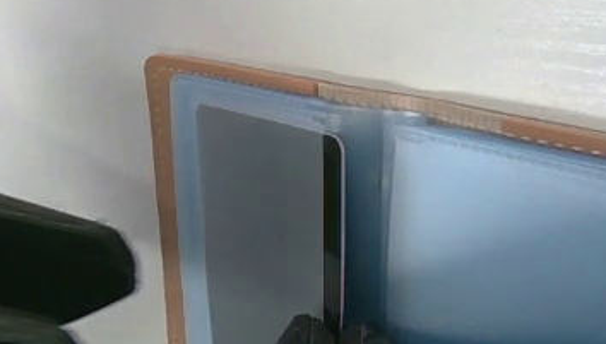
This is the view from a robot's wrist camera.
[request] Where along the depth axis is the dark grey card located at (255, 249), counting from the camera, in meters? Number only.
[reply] 0.181
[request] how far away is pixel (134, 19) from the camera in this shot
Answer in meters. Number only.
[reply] 0.202
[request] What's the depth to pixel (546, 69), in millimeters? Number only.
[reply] 120
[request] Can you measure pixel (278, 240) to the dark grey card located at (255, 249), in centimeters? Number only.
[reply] 0.9
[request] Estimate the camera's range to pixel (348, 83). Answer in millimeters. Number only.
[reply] 152
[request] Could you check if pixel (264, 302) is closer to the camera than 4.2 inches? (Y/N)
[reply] N.
